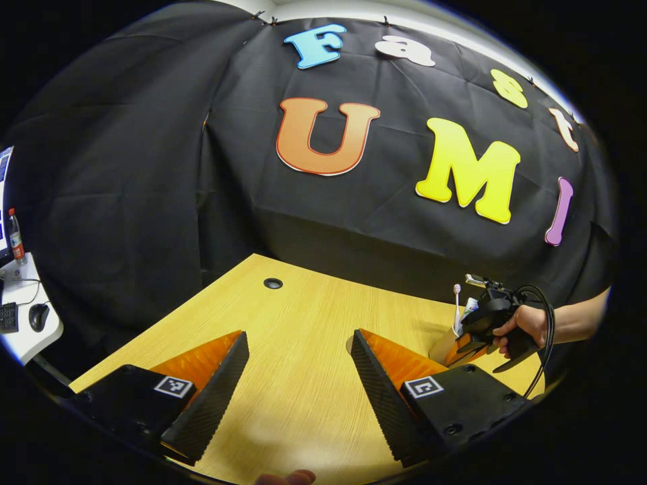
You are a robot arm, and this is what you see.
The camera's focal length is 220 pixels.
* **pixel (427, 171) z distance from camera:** 21.6 in
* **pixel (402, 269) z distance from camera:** 25.5 in
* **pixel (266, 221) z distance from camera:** 26.4 in
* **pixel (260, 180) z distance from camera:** 24.9 in
